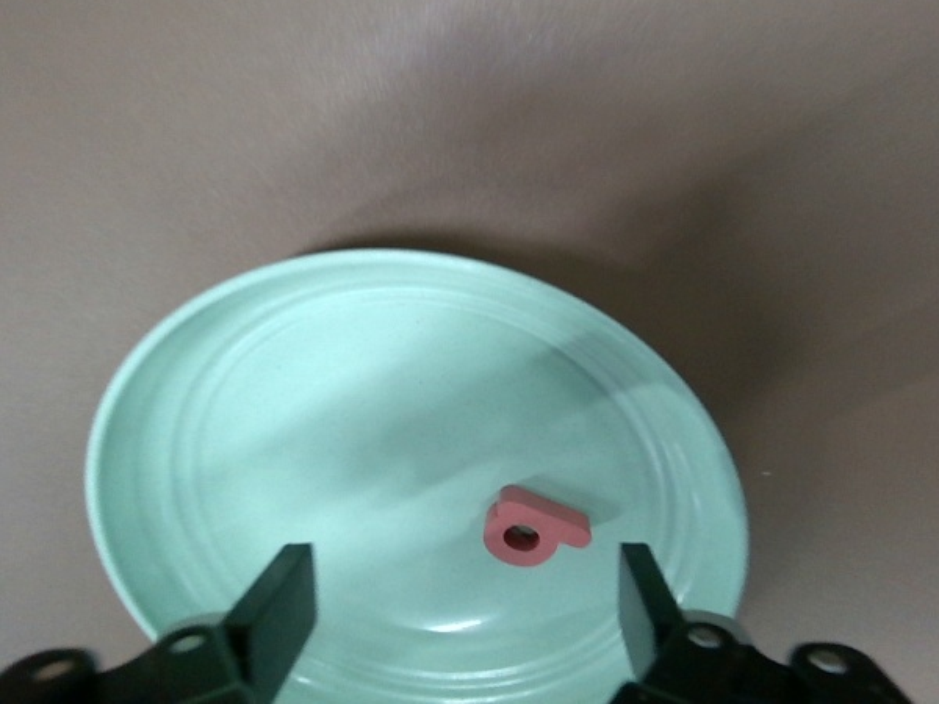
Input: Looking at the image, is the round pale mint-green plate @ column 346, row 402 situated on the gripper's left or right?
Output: left
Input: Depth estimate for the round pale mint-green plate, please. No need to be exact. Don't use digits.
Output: seven inches
